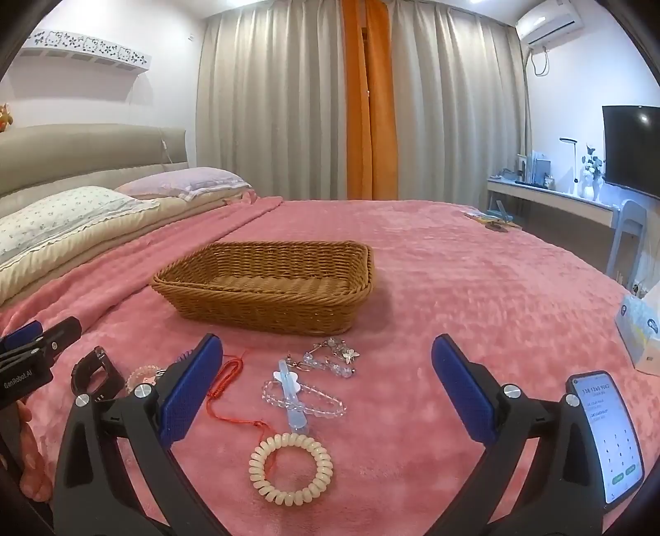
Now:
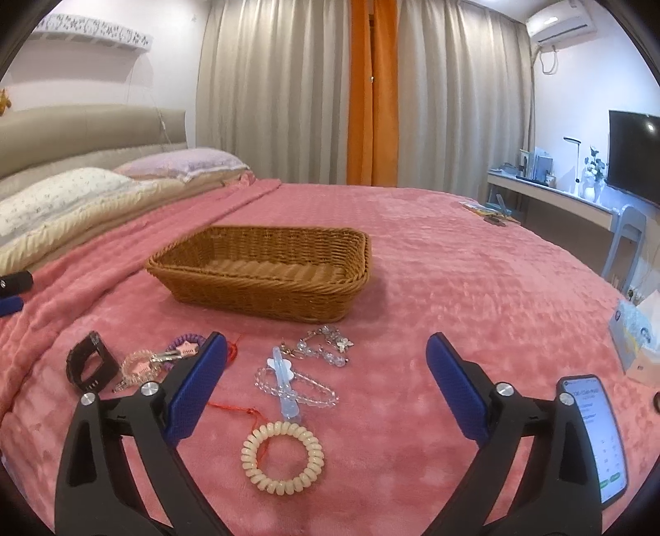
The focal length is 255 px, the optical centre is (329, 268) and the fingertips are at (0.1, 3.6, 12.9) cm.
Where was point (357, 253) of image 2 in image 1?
[359, 265]
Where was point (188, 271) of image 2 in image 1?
[193, 286]
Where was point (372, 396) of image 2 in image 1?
[380, 405]
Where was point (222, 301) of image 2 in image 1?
[227, 316]
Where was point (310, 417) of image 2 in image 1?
[318, 428]
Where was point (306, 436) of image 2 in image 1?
[314, 447]
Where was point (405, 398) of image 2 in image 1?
[413, 406]
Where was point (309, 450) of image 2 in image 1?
[318, 460]
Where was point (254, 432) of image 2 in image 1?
[261, 444]
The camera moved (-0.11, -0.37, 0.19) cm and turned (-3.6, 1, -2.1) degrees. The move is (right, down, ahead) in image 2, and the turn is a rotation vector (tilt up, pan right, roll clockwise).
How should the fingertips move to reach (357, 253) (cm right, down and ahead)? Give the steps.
Match in image 1: (359, 265)
Lens distortion: small
With the camera's turn undone = (359, 265) rotated by (3.6, -1, 2.1) degrees = (355, 250)
Parallax in y = 250 - 253 = -3 px, too small to triangulate
Estimated depth ~ 34.8 cm
Right of the camera = (x - centre x) * depth / focal length = (357 - 329) * 34.8 / 255 = 3.8 cm
Down from the camera = (y - centre y) * depth / focal length = (253 - 268) * 34.8 / 255 = -2.0 cm
Offset = (right, down, depth) - fingertips = (3.8, -2.0, 34.8) - (0.1, 3.6, 12.9) = (3.7, -5.6, 21.9) cm
Between the fingers? no
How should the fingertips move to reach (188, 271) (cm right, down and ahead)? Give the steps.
Match in image 1: (193, 286)
Lens distortion: too large to triangulate
Estimated depth ~ 25.7 cm
Right of the camera ~ -15.9 cm
Down from the camera ~ 0.3 cm
Offset = (right, down, depth) - fingertips = (-15.9, 0.3, 25.7) - (0.1, 3.6, 12.9) = (-16.0, -3.3, 12.8) cm
Between the fingers? no
